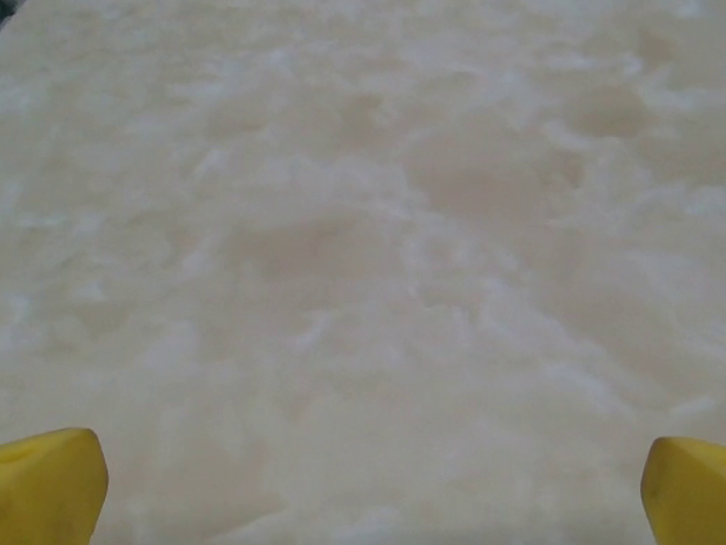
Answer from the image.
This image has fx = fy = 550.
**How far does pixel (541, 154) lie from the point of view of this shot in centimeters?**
22.6 cm

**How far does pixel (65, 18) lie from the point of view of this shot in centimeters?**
35.1 cm

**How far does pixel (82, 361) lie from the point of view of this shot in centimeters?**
19.1 cm

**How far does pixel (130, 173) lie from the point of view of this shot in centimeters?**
24.9 cm

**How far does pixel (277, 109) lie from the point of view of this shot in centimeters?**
26.5 cm

